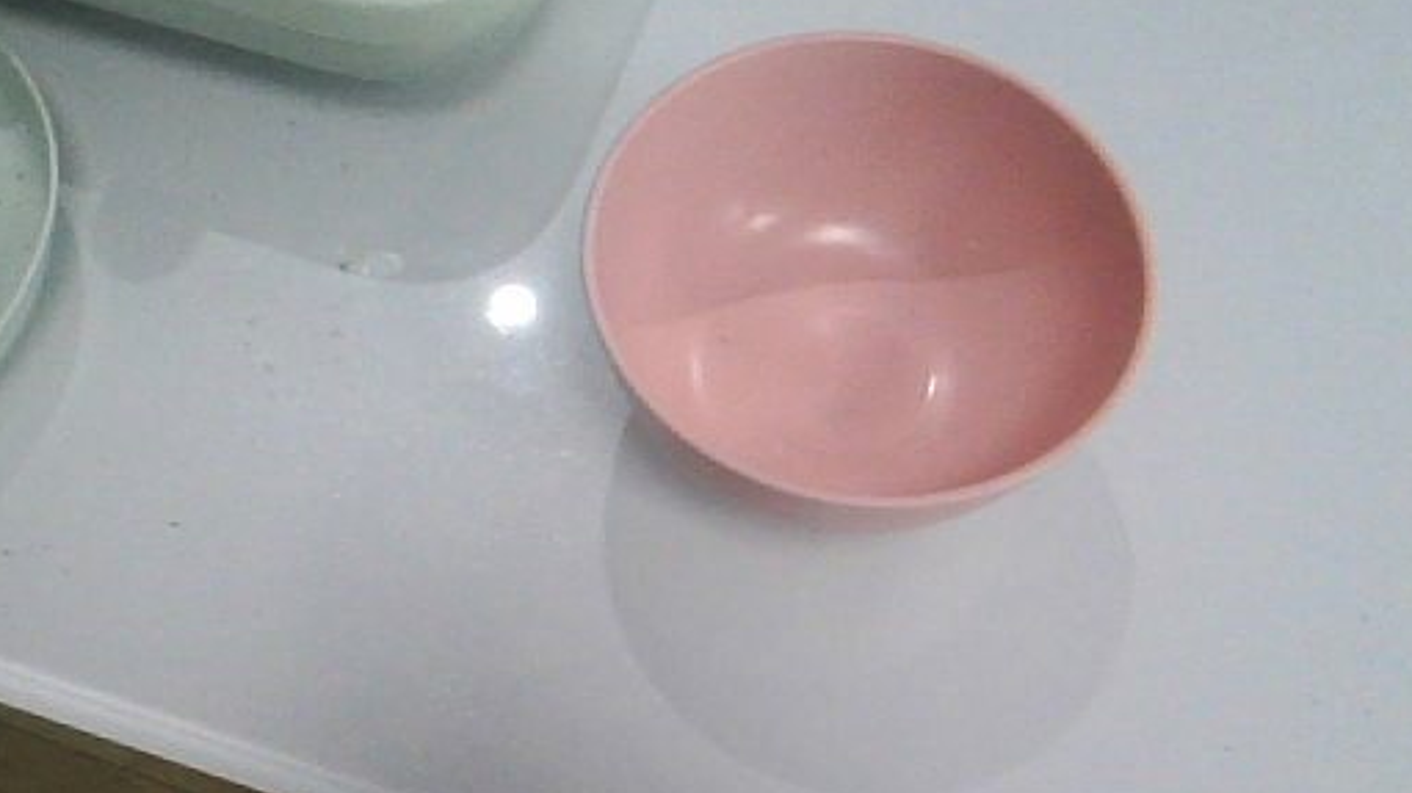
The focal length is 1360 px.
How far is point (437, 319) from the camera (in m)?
0.388
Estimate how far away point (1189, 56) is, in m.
0.429
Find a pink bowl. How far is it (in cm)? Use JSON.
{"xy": [871, 280], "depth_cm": 38.0}
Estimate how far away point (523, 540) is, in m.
0.361
